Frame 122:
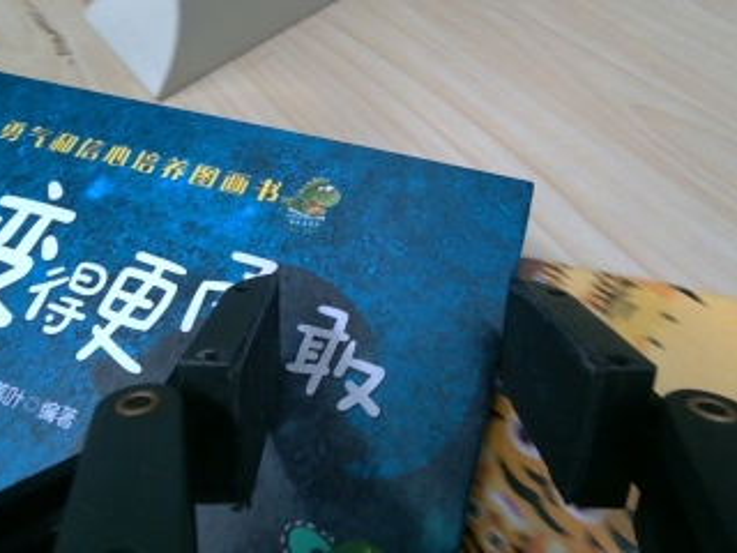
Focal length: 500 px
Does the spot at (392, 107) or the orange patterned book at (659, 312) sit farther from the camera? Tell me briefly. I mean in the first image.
My answer is the spot at (392, 107).
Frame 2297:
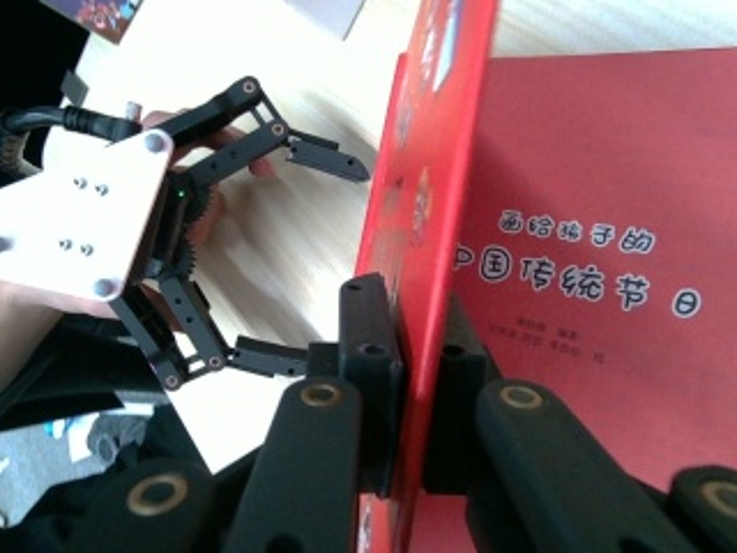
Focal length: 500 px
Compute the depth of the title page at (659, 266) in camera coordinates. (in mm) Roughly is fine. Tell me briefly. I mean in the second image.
The camera is 181 mm from the title page at (659, 266).
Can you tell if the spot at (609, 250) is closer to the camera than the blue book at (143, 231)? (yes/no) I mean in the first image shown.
no
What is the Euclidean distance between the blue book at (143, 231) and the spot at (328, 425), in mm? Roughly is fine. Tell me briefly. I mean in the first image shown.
roughly 69 mm
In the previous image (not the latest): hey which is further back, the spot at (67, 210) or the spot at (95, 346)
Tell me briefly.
The spot at (67, 210) is the farther one.
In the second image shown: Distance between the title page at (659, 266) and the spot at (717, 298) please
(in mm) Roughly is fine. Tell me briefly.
20 mm
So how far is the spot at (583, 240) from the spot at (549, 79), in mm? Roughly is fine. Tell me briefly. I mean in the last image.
The distance is about 66 mm.
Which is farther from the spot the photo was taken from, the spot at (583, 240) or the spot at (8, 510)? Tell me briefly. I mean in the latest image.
That's the spot at (8, 510).
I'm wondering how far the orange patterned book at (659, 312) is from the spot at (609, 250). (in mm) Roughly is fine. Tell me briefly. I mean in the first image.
I'd say 46 mm.
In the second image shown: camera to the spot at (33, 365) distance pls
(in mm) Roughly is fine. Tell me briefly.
Roughly 389 mm.
